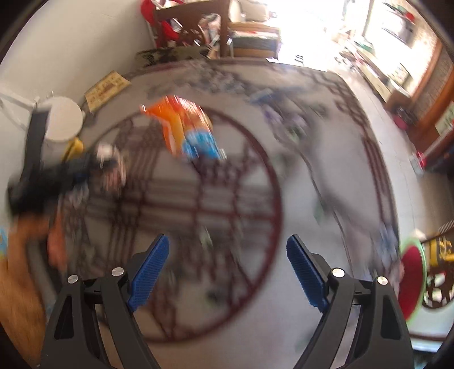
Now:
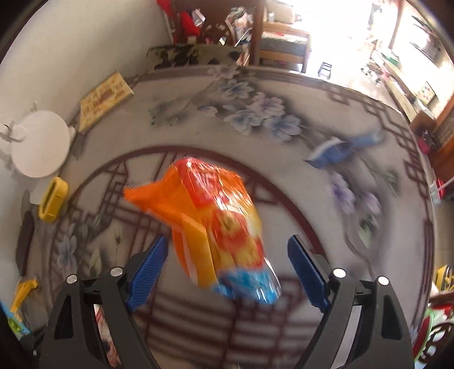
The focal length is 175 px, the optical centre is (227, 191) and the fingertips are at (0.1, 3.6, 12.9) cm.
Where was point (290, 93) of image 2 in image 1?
[240, 70]
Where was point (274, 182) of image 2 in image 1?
[224, 113]
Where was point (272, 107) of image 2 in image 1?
[226, 79]
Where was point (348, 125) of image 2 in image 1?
[282, 82]
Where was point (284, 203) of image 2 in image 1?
[230, 122]
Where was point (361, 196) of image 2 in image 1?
[287, 117]
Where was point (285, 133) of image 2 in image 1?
[233, 91]
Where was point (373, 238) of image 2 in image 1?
[301, 139]
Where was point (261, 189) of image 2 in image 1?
[215, 116]
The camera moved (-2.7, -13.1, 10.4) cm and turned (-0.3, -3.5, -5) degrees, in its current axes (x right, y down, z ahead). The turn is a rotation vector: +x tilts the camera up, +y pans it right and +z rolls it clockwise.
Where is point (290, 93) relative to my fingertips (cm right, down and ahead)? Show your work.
In image 1: (240, 70)
Lens distortion: too large to triangulate
Depth by eye ≈ 24.9 cm
Right of the camera ≈ 10.7 cm
Down from the camera ≈ -16.5 cm
From the fingertips = (right, down, depth) - fingertips = (10.7, -16.5, 24.9) - (0.1, 3.6, 12.9) = (10.6, -20.1, 12.0) cm
Between the fingers? no
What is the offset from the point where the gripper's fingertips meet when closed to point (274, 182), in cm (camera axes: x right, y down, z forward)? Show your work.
In image 1: (224, 113)
Lens distortion: too large to triangulate
Depth by eye ≈ 18.7 cm
Right of the camera = (x - centre x) * depth / focal length = (274 - 227) * 18.7 / 175 = 5.0 cm
Down from the camera = (y - centre y) * depth / focal length = (182 - 191) * 18.7 / 175 = -1.0 cm
From the fingertips = (right, down, depth) - fingertips = (5.0, -1.0, 18.7) - (0.1, 3.6, 12.9) = (4.9, -4.6, 5.8) cm
Between the fingers? no
